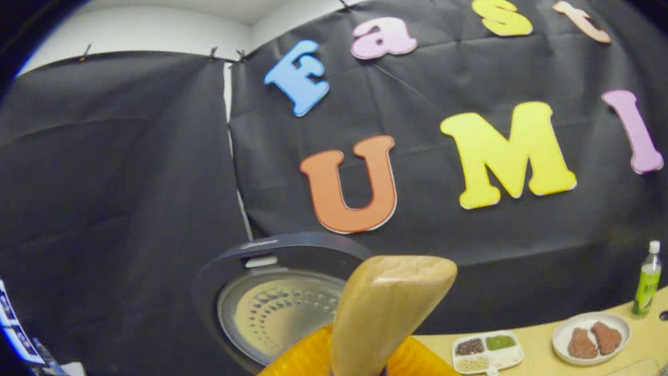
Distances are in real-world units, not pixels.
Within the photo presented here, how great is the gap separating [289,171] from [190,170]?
0.339 m

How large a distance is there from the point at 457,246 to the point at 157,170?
3.025 ft

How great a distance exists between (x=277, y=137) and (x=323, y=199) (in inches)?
12.15

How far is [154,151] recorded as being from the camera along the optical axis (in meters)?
0.684

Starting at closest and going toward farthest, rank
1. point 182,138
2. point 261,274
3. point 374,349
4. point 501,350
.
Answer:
point 374,349 → point 261,274 → point 501,350 → point 182,138

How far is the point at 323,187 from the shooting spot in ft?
2.551

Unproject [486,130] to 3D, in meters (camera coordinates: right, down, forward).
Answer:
(0.403, -0.191, 0.598)

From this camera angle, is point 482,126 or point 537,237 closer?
point 537,237

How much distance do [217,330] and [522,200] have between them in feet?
2.308

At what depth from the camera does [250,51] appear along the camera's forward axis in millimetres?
992

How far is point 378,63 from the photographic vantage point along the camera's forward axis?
0.737 meters

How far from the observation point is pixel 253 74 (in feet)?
3.105

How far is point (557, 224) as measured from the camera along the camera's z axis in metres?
0.479

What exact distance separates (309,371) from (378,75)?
834 millimetres

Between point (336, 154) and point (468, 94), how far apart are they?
1.460 feet

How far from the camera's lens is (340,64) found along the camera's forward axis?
0.795m

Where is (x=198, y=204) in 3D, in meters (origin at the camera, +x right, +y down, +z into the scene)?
(-0.442, 0.046, 0.755)

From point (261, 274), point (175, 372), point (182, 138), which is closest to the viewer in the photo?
point (261, 274)

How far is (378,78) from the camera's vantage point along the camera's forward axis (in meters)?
0.737

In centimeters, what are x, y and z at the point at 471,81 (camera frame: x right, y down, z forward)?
(38.4, -37.0, 61.4)

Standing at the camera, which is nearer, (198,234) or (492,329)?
(492,329)

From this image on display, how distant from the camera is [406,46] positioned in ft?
2.279
